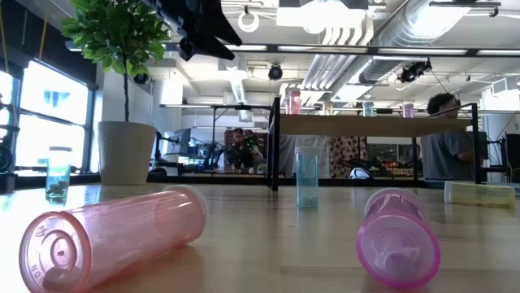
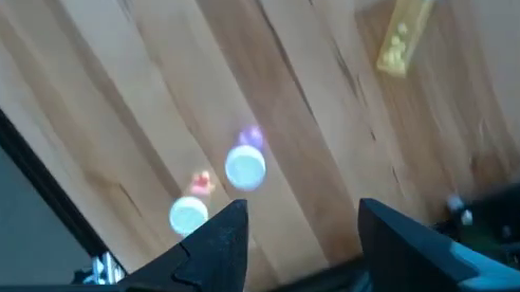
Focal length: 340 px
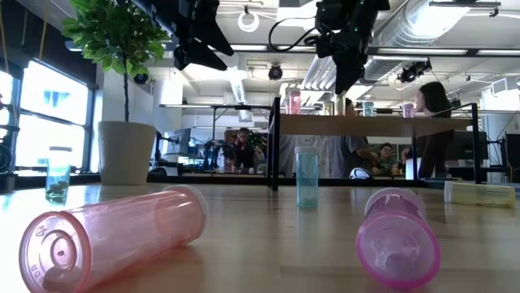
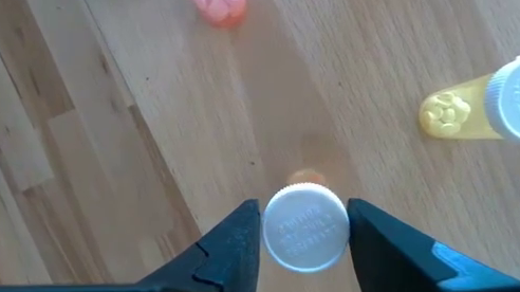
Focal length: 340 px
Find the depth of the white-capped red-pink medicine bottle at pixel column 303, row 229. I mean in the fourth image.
97 mm.
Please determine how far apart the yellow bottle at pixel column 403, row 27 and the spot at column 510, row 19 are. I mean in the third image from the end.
82 mm.
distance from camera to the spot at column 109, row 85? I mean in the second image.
277 mm.
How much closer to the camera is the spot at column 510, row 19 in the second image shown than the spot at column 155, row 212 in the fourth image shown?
68 mm.
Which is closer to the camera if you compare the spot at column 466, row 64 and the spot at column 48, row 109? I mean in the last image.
The spot at column 466, row 64.
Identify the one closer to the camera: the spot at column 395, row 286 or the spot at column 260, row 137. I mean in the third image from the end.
The spot at column 395, row 286.
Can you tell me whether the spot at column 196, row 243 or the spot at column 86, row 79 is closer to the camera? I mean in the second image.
The spot at column 196, row 243.
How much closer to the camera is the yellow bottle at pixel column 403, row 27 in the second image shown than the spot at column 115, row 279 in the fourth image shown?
67 mm.
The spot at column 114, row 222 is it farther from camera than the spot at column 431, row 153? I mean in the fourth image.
Yes.
